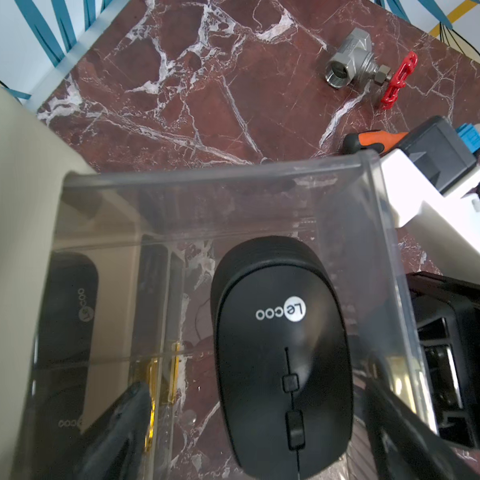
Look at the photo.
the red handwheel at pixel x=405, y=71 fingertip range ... 38 cm
